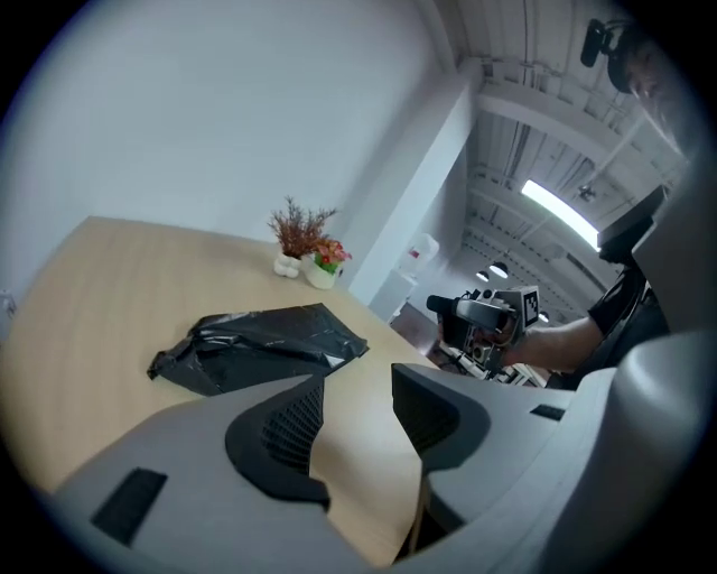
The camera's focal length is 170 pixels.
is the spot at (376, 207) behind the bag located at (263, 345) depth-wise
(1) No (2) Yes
2
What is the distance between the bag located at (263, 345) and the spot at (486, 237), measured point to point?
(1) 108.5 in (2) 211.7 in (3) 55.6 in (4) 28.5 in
2
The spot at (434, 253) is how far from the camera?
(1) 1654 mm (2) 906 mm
1
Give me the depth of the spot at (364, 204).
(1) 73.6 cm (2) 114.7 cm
2
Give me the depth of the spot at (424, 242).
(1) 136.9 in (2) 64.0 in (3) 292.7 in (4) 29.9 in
2
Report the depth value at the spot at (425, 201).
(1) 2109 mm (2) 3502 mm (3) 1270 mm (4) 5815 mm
3
